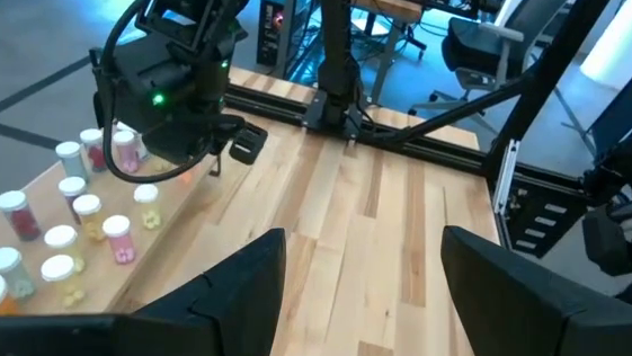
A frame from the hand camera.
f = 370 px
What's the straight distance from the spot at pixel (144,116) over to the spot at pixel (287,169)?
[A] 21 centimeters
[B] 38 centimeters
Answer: [B] 38 centimeters
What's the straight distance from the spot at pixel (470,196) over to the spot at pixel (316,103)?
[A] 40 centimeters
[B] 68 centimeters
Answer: [A] 40 centimeters
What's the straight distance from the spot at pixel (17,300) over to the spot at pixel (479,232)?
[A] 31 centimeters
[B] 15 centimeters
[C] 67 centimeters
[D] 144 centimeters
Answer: [C] 67 centimeters
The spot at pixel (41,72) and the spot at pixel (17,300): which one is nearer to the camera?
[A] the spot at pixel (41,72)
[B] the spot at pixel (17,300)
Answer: [B] the spot at pixel (17,300)
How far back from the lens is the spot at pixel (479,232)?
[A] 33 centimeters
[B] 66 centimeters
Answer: [B] 66 centimeters
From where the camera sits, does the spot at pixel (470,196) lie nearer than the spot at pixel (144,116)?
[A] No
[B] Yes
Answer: [A] No
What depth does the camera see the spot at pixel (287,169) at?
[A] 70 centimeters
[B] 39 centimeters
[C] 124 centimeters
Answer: [A] 70 centimeters
